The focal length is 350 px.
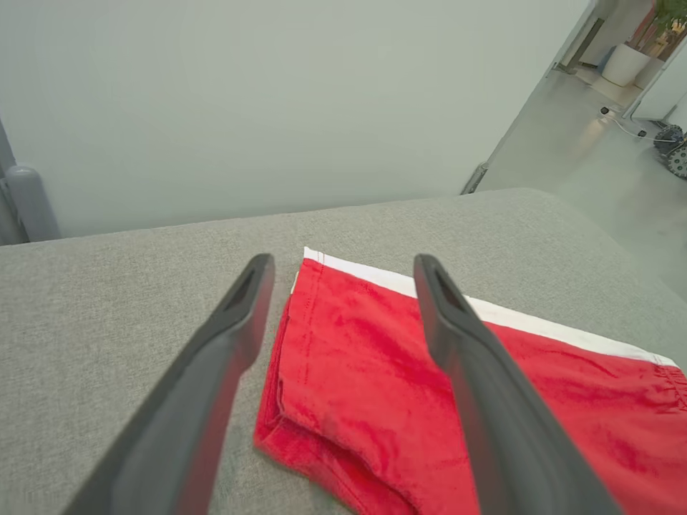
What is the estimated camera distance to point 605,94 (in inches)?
136.49

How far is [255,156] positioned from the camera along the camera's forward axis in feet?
1.87

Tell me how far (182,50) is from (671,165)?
3039 millimetres

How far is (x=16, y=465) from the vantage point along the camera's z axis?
15.0 centimetres

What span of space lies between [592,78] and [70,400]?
488.0 centimetres

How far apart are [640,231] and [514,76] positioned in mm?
1395

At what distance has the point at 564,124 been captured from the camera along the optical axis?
2.42 meters

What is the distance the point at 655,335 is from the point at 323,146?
52.6 cm

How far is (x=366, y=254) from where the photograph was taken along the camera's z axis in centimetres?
32.6

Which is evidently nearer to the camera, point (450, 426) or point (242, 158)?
point (450, 426)

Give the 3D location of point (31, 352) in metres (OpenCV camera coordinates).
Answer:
(-0.175, 0.054, 0.186)

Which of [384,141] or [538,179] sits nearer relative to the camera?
[384,141]

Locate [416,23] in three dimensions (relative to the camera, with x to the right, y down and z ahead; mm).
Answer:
(111, -356, 515)

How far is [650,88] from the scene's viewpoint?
262.8 centimetres

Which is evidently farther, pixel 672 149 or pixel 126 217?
pixel 672 149

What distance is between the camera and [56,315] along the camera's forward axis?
0.20 metres

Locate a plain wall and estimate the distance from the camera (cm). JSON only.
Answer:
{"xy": [231, 106], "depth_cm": 48.9}

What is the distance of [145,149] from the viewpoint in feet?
1.58
